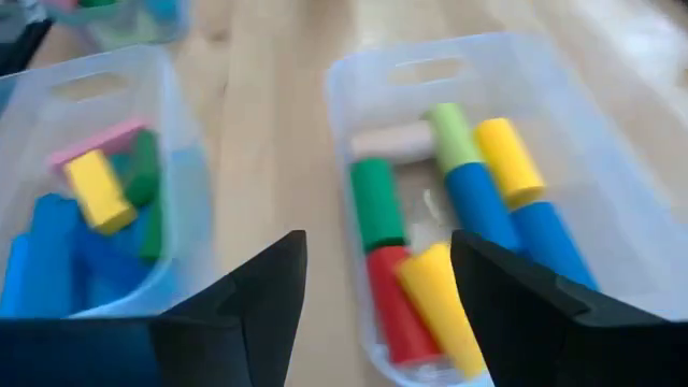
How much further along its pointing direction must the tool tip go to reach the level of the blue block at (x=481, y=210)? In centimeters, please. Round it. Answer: around 10cm
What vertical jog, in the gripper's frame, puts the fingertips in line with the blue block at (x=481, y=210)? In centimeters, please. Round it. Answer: 3cm down
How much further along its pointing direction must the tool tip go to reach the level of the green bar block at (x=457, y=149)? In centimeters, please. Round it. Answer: around 14cm
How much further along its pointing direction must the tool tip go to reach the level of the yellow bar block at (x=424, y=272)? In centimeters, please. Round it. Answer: around 5cm
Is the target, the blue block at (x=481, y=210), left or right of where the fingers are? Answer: right
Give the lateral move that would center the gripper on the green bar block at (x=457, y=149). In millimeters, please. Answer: 66mm to the right
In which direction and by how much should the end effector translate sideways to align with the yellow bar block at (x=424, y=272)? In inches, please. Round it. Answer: 1in to the right
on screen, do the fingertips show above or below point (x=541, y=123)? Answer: below
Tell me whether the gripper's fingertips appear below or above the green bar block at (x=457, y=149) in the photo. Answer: below
